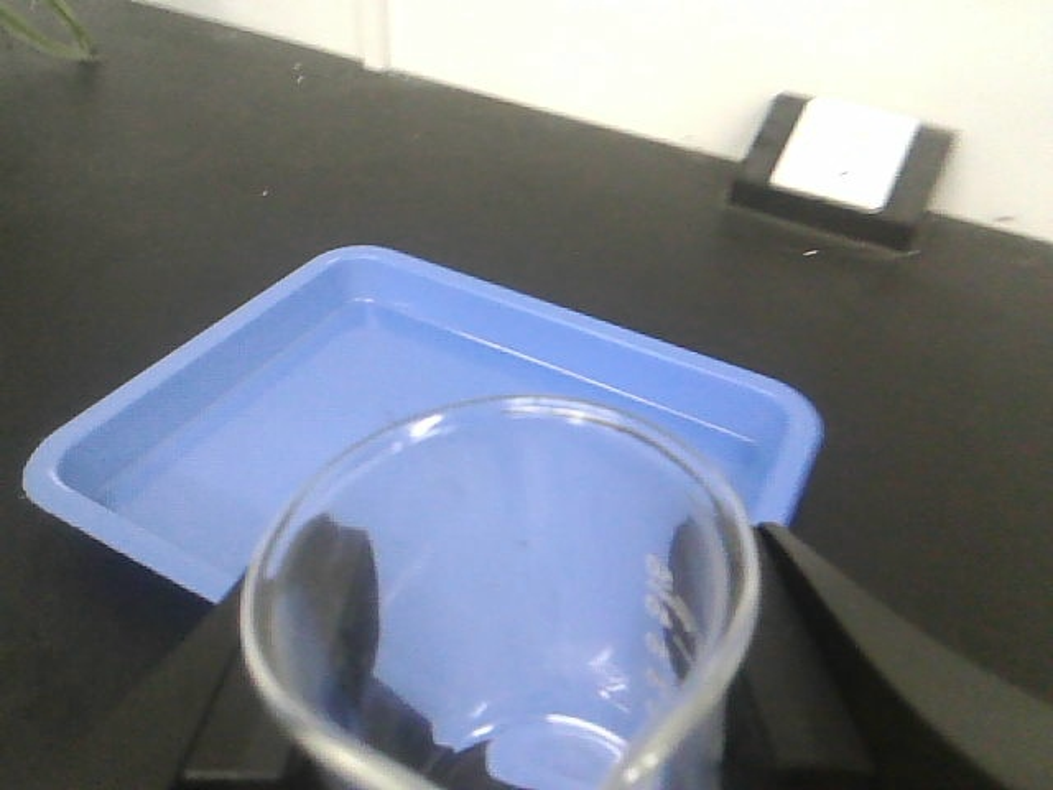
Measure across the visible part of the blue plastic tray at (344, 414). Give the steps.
Real size ~ 35.1 cm
Edges: (32, 457), (724, 363)
Size in pixels = sqrt((724 - 32)**2 + (457 - 363)**2) = 698 px
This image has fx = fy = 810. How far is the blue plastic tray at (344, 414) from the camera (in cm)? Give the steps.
Distance = focal length * real size / size in pixels = 810 * 35.1 / 698 = 40.7 cm
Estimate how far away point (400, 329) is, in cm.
51.1
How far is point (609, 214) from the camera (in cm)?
65.5
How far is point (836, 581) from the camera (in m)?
0.095
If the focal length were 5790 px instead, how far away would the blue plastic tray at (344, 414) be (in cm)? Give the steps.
Distance = focal length * real size / size in pixels = 5790 * 35.1 / 698 = 291.2 cm
